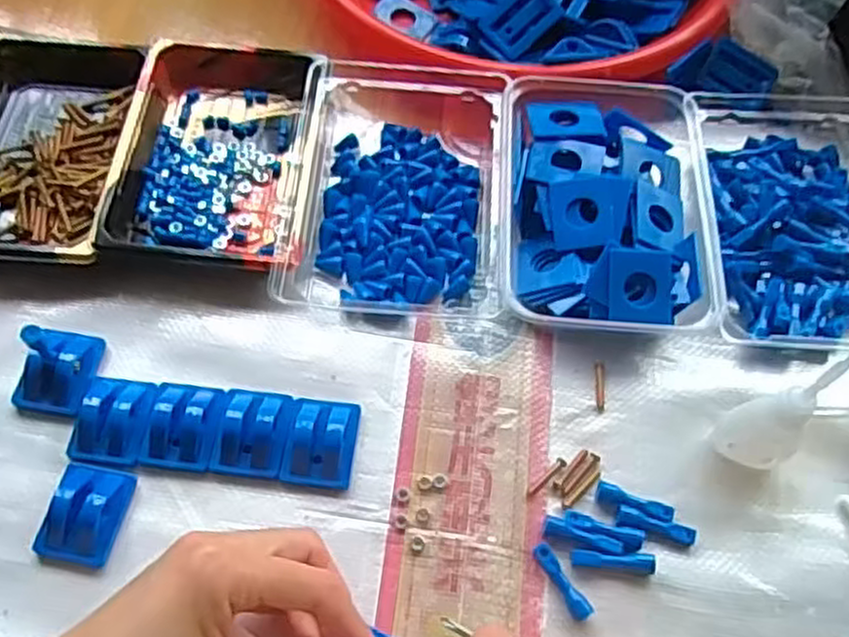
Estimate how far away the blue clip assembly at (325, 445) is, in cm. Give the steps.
Edge pixels: (328, 401), (313, 489)
Real size: about 4.3 cm
Size in the image = sqrt((328 - 313)^2 + (489 - 401)^2) = 89 px
Focal length: about 770 px
Depth = focal length * real size / size in the image = 770 * 4.3 / 89 = 37.2 cm
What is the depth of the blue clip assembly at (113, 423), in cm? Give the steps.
Edge pixels: (121, 380), (103, 465)
Real size: about 4.3 cm
Size in the image = sqrt((121 - 103)^2 + (465 - 380)^2) = 87 px
Depth = focal length * real size / size in the image = 770 * 4.3 / 87 = 38.1 cm
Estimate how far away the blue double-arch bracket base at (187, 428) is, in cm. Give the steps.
Edge pixels: (190, 385), (174, 470)
Real size: about 4.2 cm
Size in the image = sqrt((190 - 174)^2 + (470 - 385)^2) = 86 px
Depth = focal length * real size / size in the image = 770 * 4.2 / 86 = 37.6 cm
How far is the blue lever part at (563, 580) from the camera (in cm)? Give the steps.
Edge pixels: (536, 545), (587, 620)
Real size: about 4.1 cm
Size in the image = sqrt((587 - 536)^2 + (620 - 545)^2) = 91 px
Depth = focal length * real size / size in the image = 770 * 4.1 / 91 = 34.7 cm
